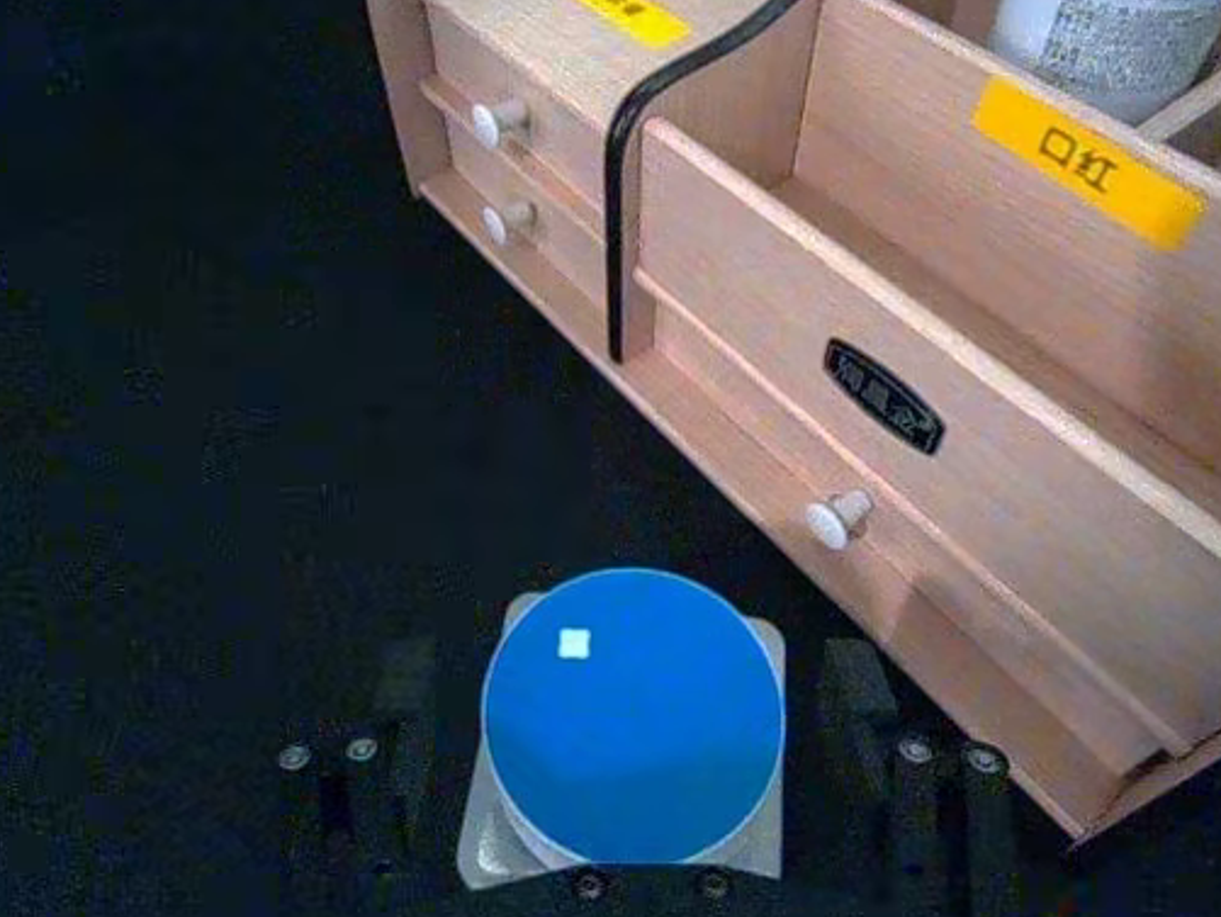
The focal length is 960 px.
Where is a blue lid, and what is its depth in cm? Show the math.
Position in the image: (633, 718)
Endpoints: (482, 716), (784, 716)
Apparent size = 784 − 482 = 302 px
True size ≈ 5.3 cm
Depth = focal length × true size ÷ apparent size = 960 × 5.3 ÷ 302 = 16.8 cm
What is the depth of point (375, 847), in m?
0.123
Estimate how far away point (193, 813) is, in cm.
21.3
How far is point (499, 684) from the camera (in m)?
0.172
